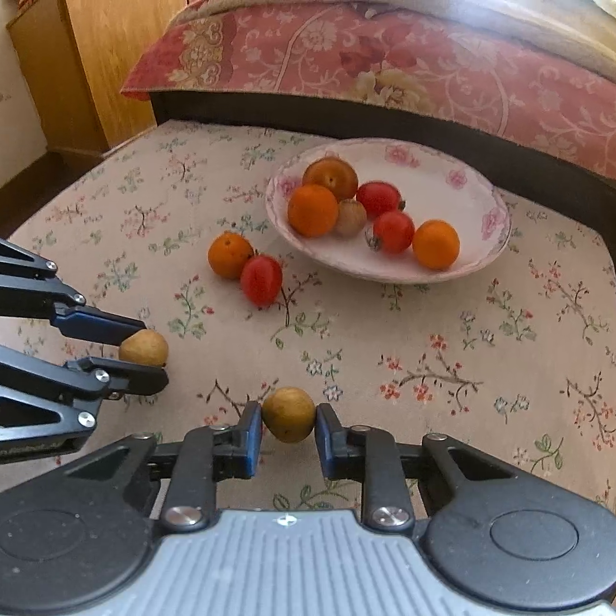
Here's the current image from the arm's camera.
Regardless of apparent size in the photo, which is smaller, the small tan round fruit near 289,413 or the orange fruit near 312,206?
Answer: the small tan round fruit
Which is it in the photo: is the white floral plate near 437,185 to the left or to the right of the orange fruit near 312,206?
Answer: right
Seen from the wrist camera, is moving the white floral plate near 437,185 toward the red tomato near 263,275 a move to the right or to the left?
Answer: left
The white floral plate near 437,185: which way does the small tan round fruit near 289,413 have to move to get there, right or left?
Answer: right
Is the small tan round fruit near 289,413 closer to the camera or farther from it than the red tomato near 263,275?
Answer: closer
